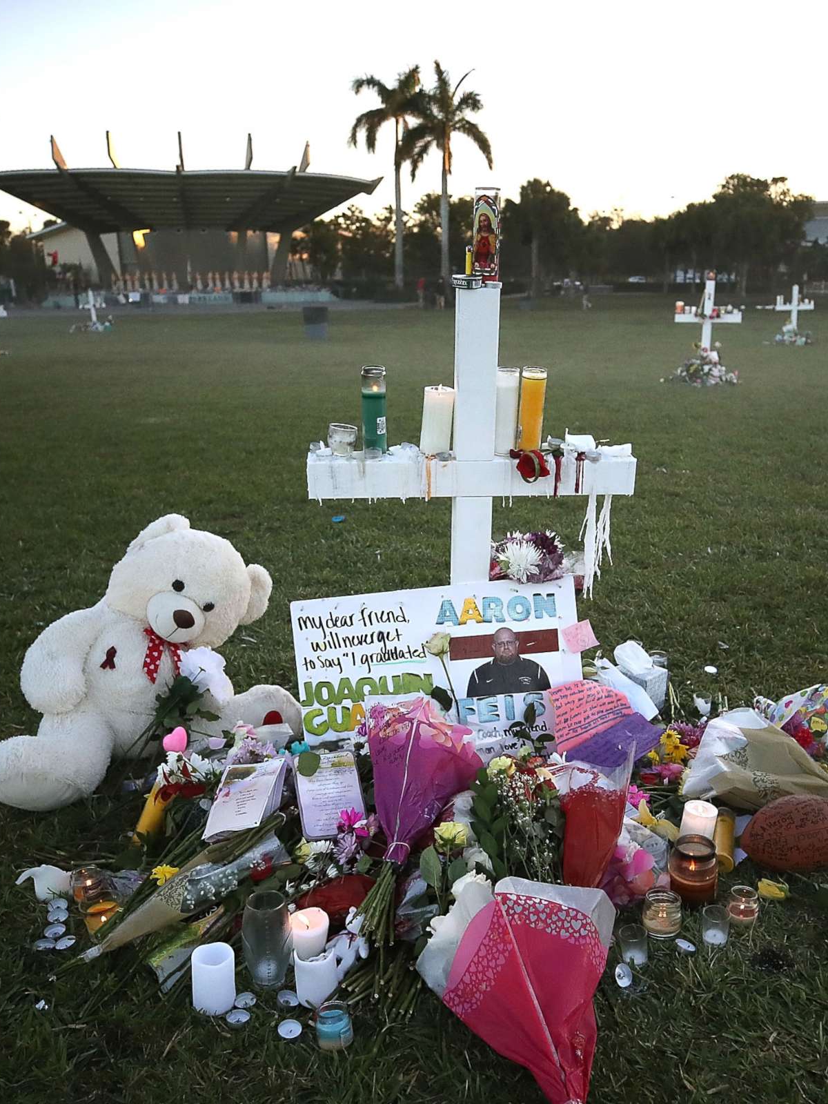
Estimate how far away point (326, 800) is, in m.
3.002
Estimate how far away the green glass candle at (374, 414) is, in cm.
338.3
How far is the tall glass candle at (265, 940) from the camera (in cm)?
254.7
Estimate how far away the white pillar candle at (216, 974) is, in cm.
244.7
